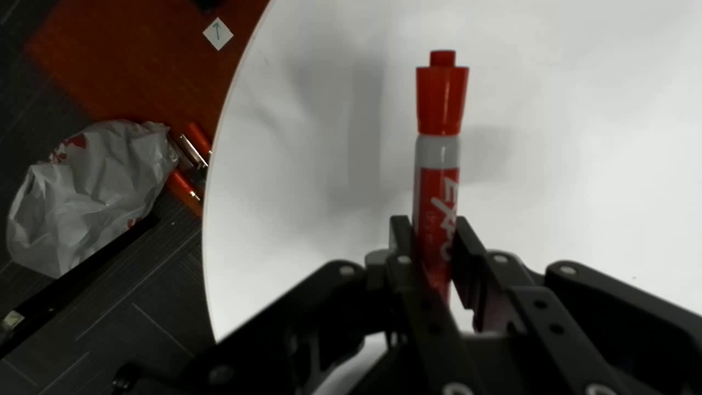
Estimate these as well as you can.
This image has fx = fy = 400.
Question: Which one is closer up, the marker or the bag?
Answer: marker

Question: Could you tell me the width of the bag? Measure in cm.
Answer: 23.8

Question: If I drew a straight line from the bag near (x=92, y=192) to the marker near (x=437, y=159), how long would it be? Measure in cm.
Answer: 82.4

